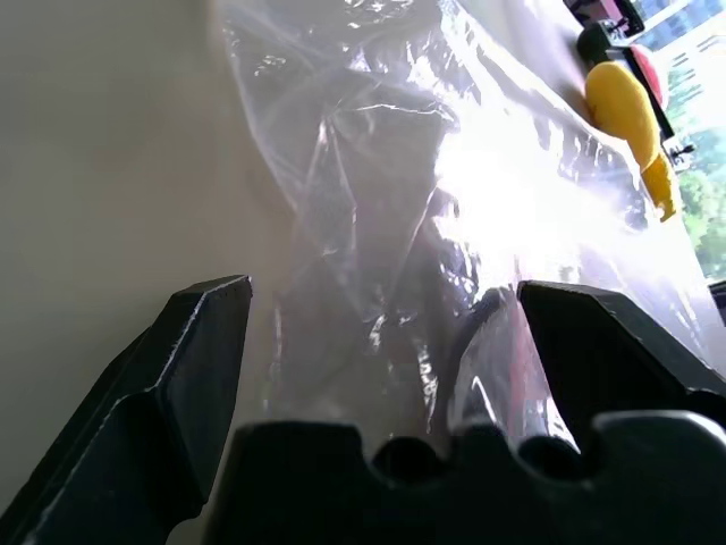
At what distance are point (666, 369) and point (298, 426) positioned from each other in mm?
50

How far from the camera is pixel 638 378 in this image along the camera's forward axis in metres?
0.065

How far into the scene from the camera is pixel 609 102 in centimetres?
38.5

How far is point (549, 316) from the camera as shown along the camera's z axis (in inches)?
3.56

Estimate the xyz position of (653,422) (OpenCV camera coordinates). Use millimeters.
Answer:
(35, 18, 51)

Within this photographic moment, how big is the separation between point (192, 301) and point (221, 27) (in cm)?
9.0

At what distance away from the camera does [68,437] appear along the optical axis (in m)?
0.055

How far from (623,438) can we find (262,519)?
0.133ft

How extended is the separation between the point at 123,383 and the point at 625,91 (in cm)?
43.9

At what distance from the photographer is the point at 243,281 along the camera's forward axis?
0.304ft

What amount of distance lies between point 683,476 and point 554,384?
0.161 ft

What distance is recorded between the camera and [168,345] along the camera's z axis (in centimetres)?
6.5

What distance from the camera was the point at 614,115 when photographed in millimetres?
380

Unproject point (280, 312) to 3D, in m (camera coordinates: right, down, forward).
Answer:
(-0.017, 0.009, 0.103)

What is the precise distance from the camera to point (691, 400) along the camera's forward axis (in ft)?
0.187

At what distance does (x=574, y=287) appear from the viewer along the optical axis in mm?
85

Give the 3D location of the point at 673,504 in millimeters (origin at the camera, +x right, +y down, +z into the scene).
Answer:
(31, 22, 43)
